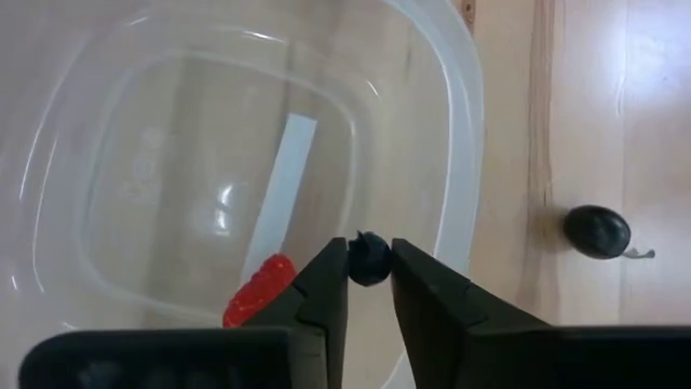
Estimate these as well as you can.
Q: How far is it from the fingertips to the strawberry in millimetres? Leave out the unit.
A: 44
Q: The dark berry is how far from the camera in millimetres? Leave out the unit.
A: 102
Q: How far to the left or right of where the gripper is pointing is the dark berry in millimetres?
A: left 3
